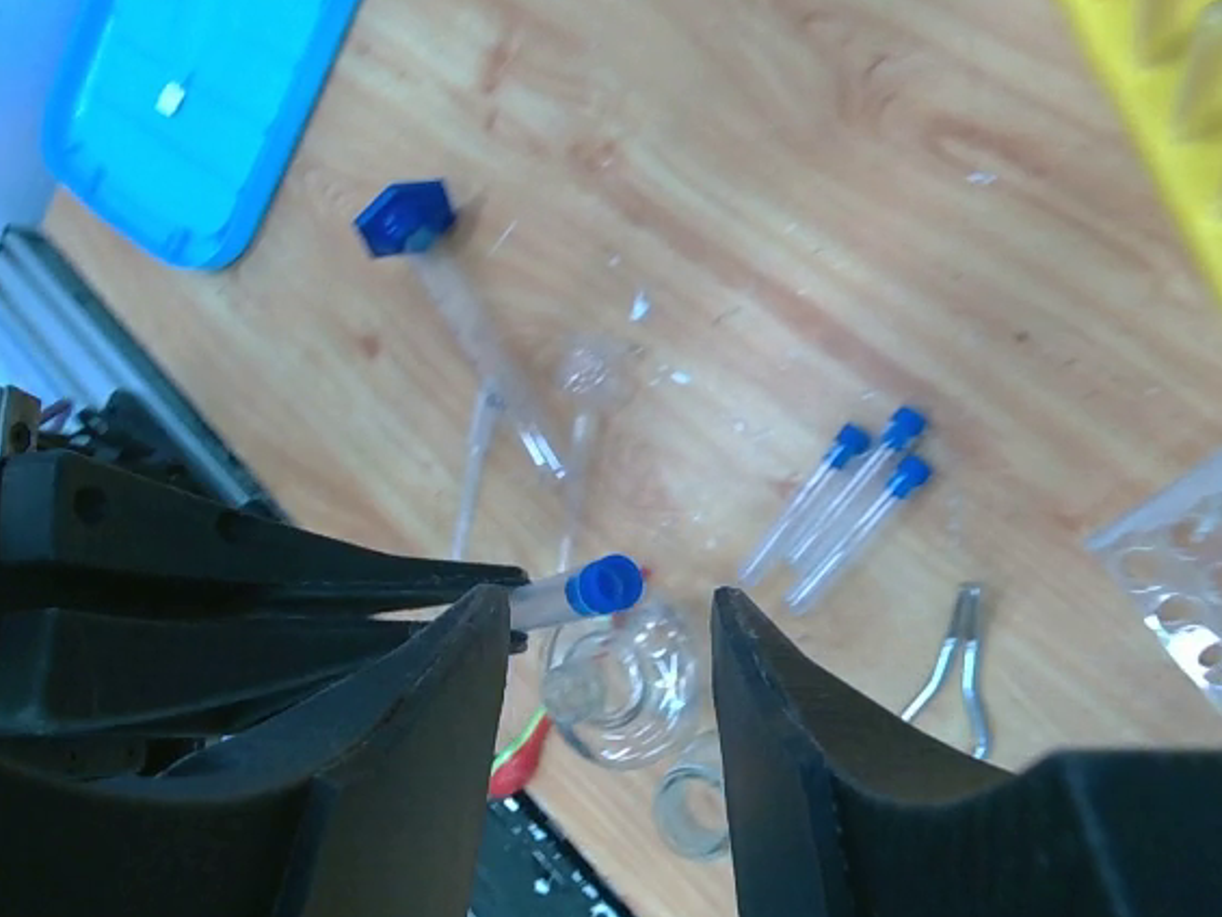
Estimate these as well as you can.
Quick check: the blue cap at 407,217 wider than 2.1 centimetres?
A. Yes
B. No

A

